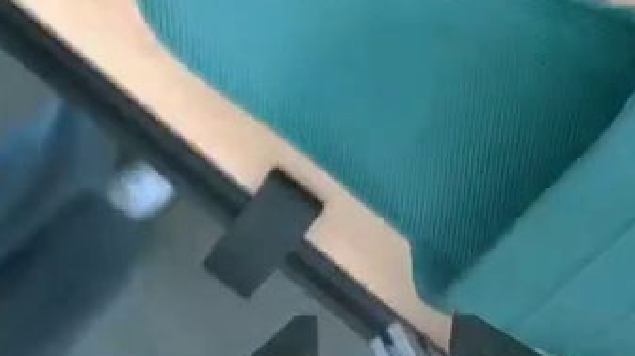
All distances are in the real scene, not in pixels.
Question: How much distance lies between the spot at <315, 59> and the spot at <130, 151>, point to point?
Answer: The distance of the spot at <315, 59> from the spot at <130, 151> is about 0.097 metres.

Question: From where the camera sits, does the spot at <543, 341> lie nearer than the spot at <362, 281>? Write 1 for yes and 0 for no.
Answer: 1

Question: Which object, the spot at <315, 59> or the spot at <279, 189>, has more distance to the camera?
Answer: Of the spot at <315, 59> and the spot at <279, 189>, the camera is farther from the spot at <279, 189>.

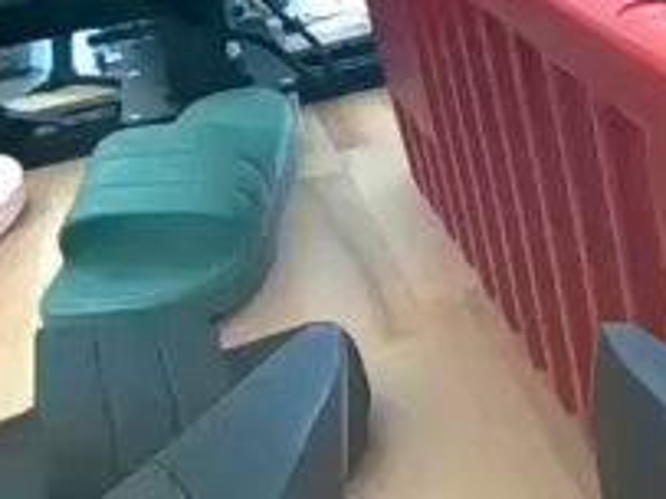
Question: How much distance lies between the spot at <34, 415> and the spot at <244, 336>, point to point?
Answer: The distance of the spot at <34, 415> from the spot at <244, 336> is about 0.108 metres.

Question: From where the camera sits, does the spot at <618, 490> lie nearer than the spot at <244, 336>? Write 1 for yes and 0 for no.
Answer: 1

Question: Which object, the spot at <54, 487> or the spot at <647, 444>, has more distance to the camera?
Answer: Of the spot at <54, 487> and the spot at <647, 444>, the camera is farther from the spot at <54, 487>.

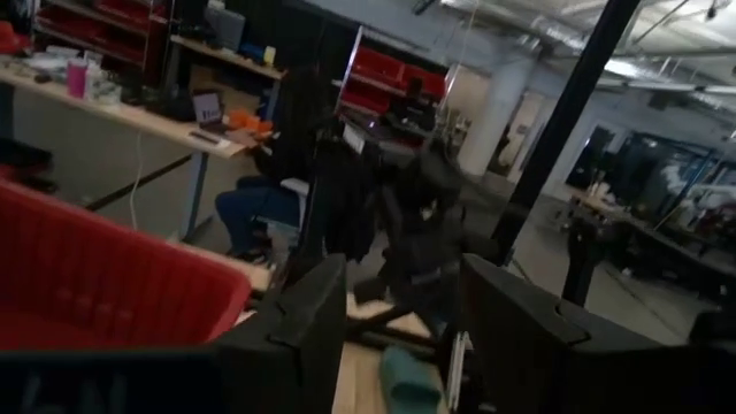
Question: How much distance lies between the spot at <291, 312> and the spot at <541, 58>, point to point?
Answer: The distance of the spot at <291, 312> from the spot at <541, 58> is about 6.180 metres.

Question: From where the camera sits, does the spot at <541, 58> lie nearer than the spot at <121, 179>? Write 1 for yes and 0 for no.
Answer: 0

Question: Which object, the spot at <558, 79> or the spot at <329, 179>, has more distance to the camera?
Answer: Of the spot at <558, 79> and the spot at <329, 179>, the camera is farther from the spot at <558, 79>.

